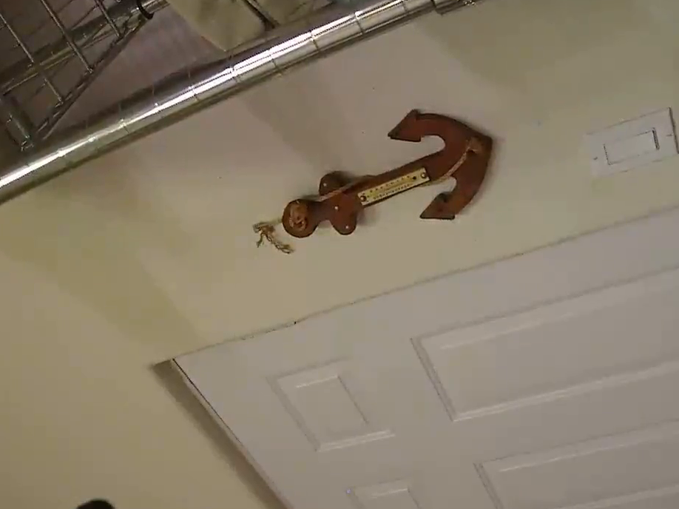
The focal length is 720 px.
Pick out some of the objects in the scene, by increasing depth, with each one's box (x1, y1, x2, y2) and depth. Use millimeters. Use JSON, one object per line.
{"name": "white light switch", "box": [587, 108, 678, 176], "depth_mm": 911}
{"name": "wooden anchor decoration", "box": [281, 110, 493, 238], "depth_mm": 936}

